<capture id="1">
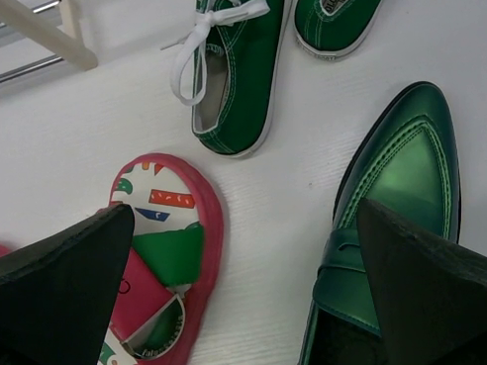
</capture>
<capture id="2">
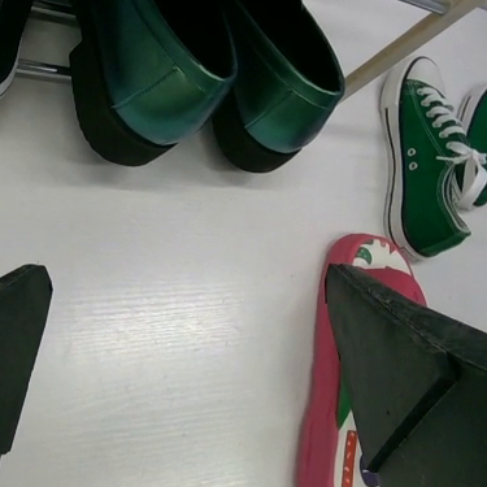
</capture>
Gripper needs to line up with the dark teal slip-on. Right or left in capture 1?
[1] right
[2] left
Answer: [1] right
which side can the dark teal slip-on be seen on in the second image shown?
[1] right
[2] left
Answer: [2] left
